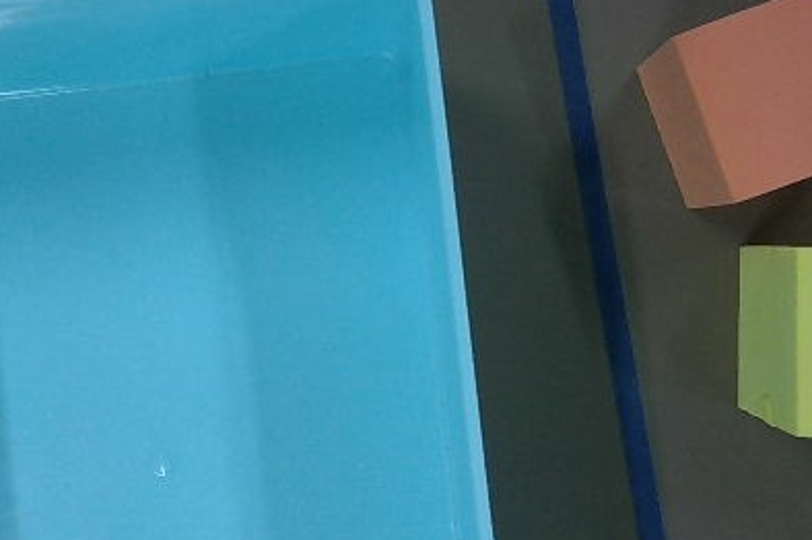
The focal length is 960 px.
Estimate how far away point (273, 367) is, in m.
0.38
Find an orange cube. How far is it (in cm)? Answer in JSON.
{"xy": [769, 95], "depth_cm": 32.6}
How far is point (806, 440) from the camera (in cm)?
38.0
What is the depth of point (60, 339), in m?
0.38
